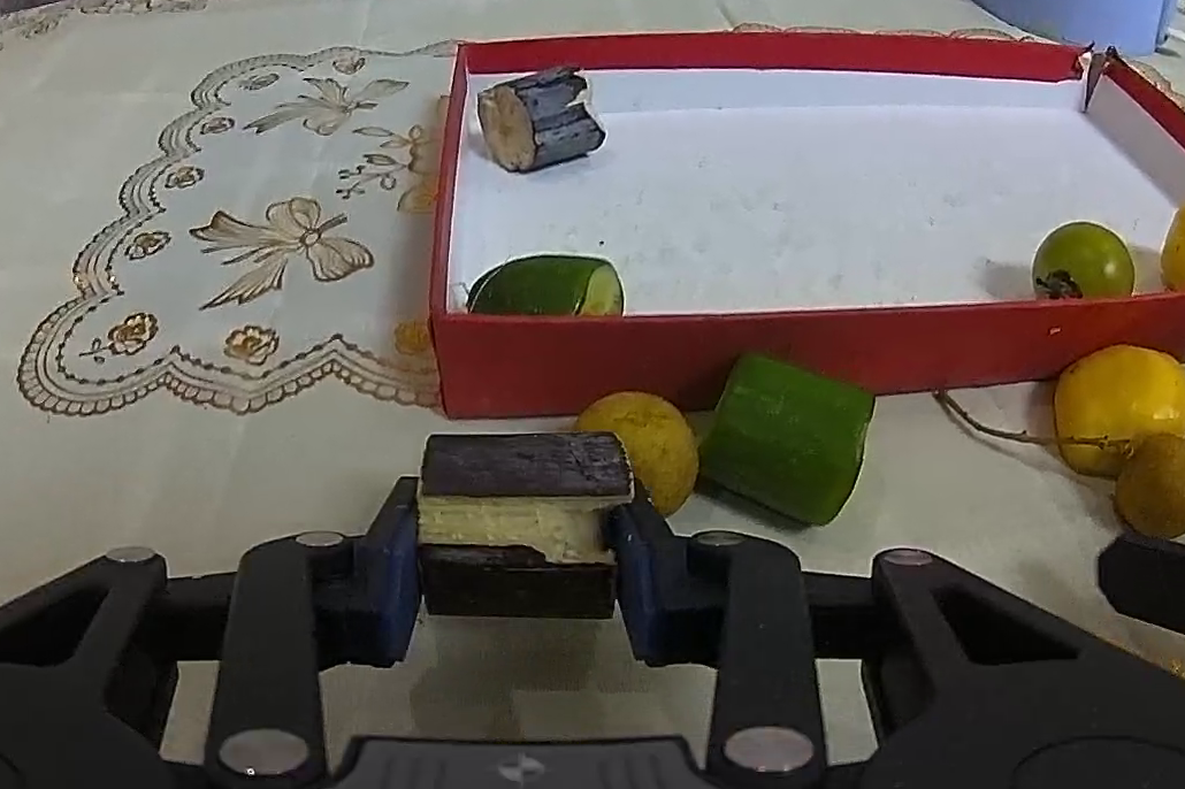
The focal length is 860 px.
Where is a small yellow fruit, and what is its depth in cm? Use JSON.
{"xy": [656, 438], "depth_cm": 18.1}
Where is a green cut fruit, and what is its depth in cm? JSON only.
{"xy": [785, 443], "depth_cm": 17.8}
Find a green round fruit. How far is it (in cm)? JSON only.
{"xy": [1078, 261], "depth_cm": 22.0}
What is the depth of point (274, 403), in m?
0.23
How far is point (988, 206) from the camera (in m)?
0.29
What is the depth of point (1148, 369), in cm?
18.6
